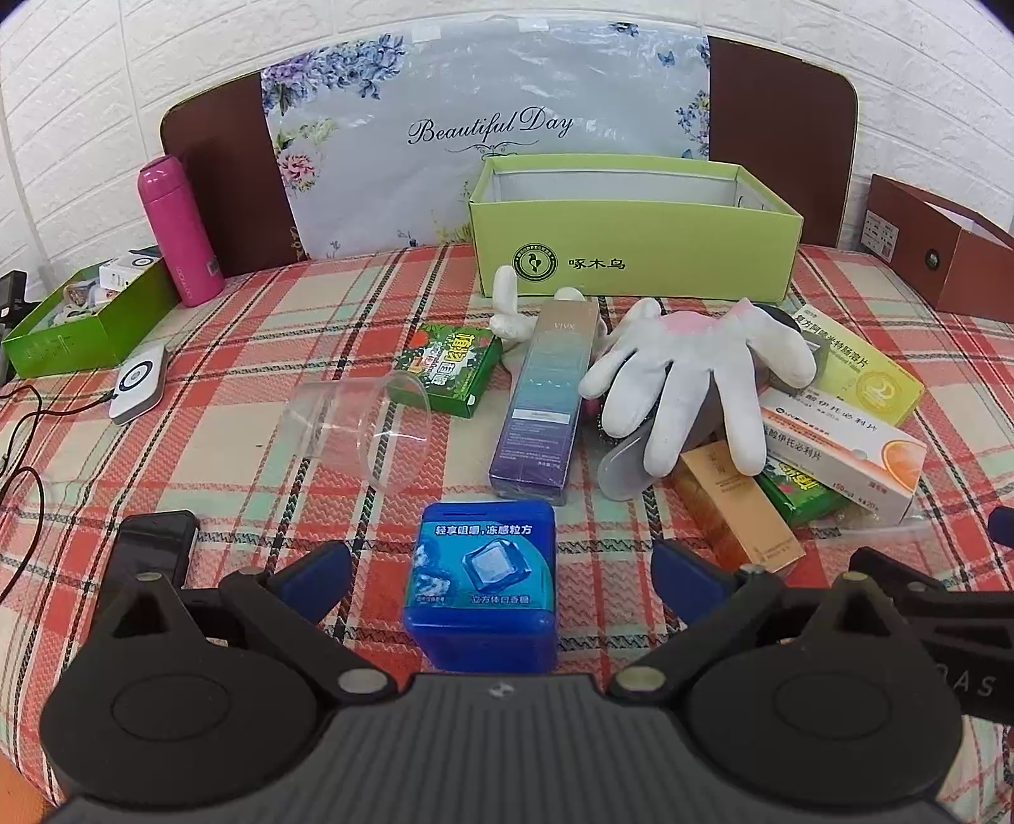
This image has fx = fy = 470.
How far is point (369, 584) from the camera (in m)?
0.219
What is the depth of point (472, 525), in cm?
17.9
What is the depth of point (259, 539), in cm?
24.2
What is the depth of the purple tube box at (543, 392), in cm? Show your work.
Physical span ≈ 4.2 cm
Endpoints: (512, 385), (580, 402)
Span in the image = √((580 - 512)² + (402 - 385)²) = 70 px
Distance = focal length × physical span / span in the image = 470 × 4.2 / 70 = 28.2 cm
